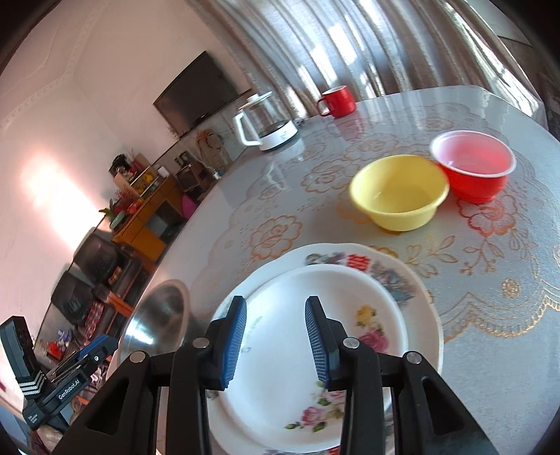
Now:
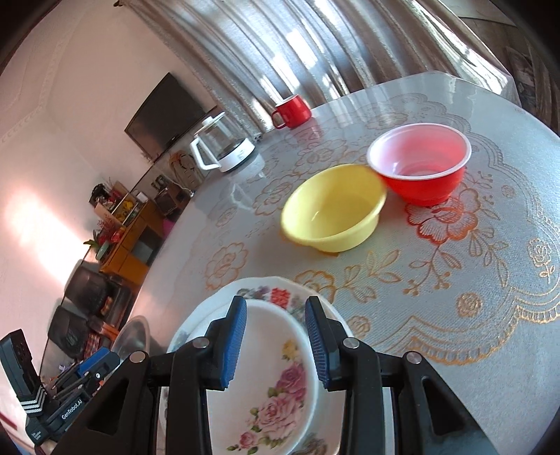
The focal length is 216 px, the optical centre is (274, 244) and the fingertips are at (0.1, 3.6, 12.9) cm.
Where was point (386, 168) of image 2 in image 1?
[445, 163]
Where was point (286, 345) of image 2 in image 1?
[361, 311]
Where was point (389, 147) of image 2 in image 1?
[446, 147]
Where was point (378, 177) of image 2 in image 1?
[441, 169]
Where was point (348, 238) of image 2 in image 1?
[414, 218]
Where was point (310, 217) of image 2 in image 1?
[372, 196]
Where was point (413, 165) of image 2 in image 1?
[466, 166]
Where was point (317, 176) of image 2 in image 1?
[382, 160]
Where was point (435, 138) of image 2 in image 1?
[485, 146]
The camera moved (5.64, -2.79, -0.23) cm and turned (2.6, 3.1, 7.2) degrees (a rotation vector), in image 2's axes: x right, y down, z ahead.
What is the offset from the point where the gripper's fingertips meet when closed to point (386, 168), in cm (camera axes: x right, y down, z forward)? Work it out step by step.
Match in image 1: (445, 163)
Lens distortion: too large to triangulate
Depth by eye ~ 19.6 cm
Right of the camera ~ 11.9 cm
Down from the camera ~ -8.1 cm
From the fingertips = (right, down, depth) - fingertips = (11.9, -8.1, 19.6) - (0.1, 3.6, 12.9) = (11.8, -11.7, 6.7) cm
Between the fingers? no
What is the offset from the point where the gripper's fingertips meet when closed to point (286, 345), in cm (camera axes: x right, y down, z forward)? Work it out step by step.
Match in image 1: (361, 311)
Lens distortion: too large to triangulate
Depth by eye ~ 15.0 cm
Right of the camera ~ 0.9 cm
Down from the camera ~ 7.7 cm
From the fingertips = (right, down, depth) - fingertips = (0.9, 7.7, 15.0) - (0.1, 3.6, 12.9) = (0.8, 4.1, 2.1) cm
Between the fingers? no
